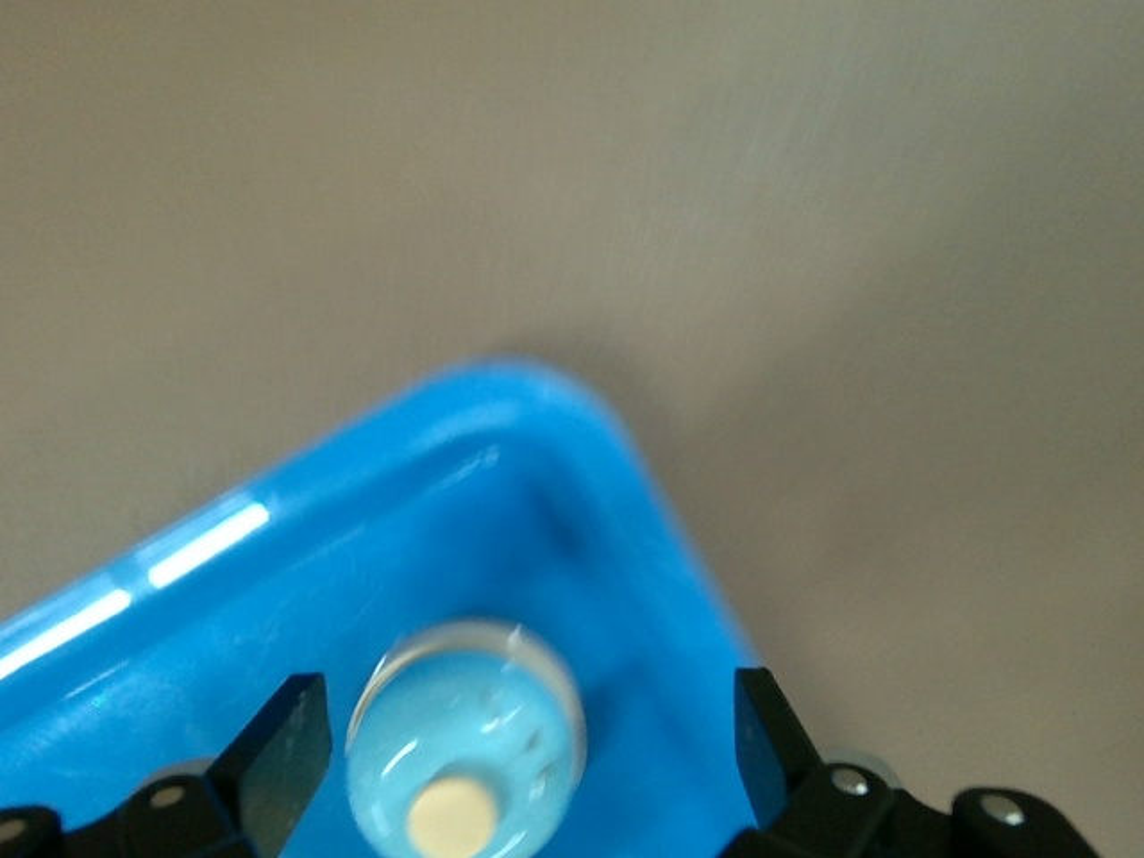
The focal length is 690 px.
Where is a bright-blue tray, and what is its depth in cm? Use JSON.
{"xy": [490, 496], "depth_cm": 19.8}
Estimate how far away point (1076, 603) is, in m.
0.211
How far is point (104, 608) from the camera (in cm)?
16.6
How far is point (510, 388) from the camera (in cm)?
16.9
